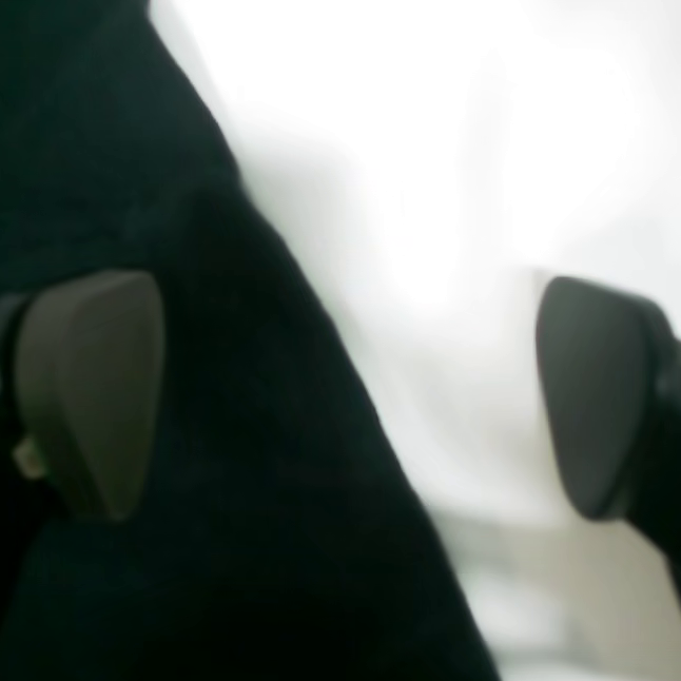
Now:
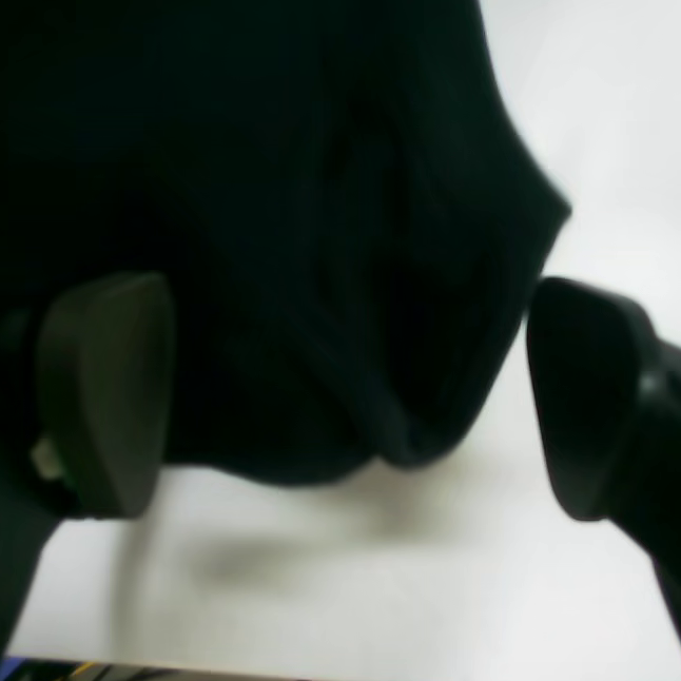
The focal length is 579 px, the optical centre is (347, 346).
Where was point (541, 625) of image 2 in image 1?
out of view
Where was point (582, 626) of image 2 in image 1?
out of view
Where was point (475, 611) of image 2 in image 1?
out of view
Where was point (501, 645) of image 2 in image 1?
out of view
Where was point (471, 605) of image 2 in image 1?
out of view
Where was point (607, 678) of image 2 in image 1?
out of view
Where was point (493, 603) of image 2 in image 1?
out of view
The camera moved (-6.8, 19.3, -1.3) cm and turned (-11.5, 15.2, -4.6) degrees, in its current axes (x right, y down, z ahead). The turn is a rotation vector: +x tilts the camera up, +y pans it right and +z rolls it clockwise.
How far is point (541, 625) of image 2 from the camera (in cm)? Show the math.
Match in image 1: out of view, so can't triangulate
Depth ≈ 18.3 cm
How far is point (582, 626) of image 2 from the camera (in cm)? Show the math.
Match in image 1: out of view, so can't triangulate
Depth ≈ 18.2 cm
